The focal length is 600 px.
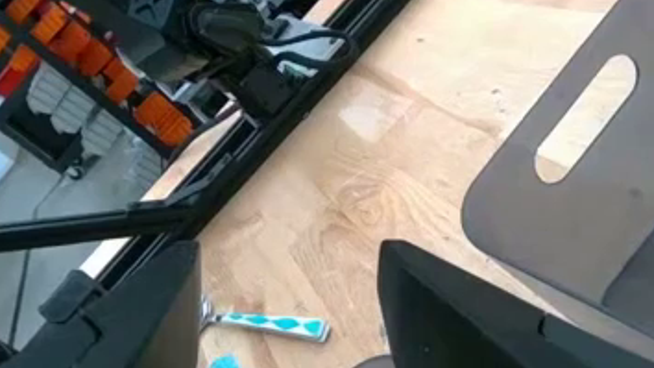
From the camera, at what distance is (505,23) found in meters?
0.429

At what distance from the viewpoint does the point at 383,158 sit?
427 mm

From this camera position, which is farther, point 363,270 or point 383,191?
point 383,191

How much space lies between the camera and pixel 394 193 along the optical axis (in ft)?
1.292

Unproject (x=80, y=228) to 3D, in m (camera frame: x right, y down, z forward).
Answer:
(-0.218, 0.040, 0.502)

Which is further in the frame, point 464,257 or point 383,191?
point 383,191

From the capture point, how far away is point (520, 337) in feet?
0.240

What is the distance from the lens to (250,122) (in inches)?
22.24

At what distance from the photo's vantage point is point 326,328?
356 mm

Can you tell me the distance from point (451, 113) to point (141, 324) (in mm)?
357

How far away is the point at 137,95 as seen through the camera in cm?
245.1

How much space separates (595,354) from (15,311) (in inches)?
142.53

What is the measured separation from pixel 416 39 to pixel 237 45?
0.146m

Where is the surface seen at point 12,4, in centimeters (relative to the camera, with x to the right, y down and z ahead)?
(-122.4, -69.9, 213.5)

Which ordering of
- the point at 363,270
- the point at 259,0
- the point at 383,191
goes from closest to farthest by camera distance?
the point at 363,270
the point at 383,191
the point at 259,0

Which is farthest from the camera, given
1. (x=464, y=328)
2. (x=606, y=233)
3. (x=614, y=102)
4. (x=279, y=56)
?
(x=279, y=56)

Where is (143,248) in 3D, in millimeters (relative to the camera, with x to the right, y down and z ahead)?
(-179, 63, 563)

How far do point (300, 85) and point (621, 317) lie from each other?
34.4cm

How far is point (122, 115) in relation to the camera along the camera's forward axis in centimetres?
246.1

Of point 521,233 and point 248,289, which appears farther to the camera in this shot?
point 248,289

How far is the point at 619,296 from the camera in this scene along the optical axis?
0.259m

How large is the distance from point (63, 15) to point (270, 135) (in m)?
1.996
